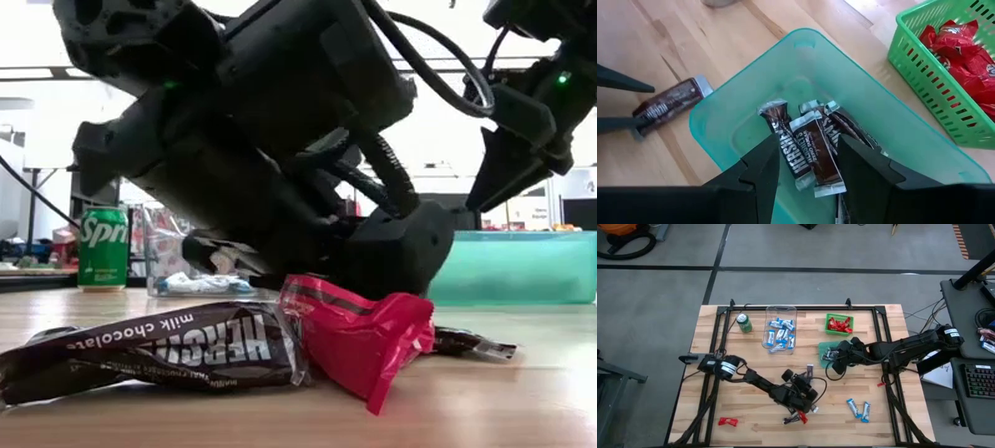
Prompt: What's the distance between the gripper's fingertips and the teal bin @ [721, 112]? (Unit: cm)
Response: 9.6 cm.

